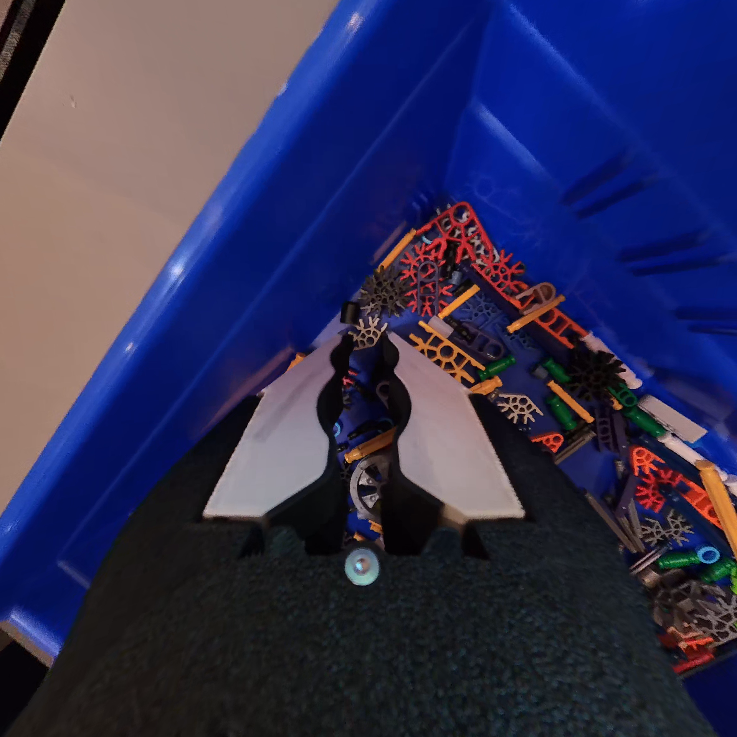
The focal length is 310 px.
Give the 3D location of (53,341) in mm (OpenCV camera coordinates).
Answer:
(-184, -16, 180)

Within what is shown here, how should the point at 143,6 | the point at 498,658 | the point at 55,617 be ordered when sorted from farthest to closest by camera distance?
the point at 143,6
the point at 55,617
the point at 498,658

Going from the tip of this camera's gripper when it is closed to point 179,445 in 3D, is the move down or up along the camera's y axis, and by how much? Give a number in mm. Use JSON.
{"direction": "down", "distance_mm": 44}

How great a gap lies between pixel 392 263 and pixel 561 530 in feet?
0.388

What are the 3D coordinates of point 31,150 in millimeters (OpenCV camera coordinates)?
(-171, -111, 157)

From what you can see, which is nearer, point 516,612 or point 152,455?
point 516,612

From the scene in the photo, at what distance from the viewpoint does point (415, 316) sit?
0.147 m

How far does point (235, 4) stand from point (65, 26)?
0.271 ft

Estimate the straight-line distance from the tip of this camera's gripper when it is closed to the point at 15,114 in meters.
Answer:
0.208

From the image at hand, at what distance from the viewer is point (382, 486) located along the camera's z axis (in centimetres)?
15.9

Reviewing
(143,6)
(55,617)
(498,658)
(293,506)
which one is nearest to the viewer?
(498,658)

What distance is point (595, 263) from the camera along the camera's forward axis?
0.099 m

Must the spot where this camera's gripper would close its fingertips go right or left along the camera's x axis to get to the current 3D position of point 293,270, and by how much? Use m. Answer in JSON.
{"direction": "left", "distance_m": 0.020}

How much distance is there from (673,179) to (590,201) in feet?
0.068

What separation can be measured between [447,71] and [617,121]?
0.036m

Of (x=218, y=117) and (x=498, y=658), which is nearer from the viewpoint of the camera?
(x=498, y=658)

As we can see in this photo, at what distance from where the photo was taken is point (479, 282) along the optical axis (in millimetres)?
135

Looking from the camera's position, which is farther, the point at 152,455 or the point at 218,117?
the point at 218,117

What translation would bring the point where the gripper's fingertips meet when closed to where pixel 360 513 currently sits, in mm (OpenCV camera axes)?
(-5, 95, 19)

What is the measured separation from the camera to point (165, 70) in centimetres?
14.1

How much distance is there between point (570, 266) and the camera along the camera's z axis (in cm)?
10.9

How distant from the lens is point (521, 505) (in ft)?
0.211

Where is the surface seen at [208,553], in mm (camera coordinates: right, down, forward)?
(-29, 34, 57)

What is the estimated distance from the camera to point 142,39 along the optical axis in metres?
0.139

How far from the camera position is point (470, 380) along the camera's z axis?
0.144 metres

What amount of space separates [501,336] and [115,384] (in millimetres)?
140

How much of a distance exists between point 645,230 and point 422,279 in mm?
74
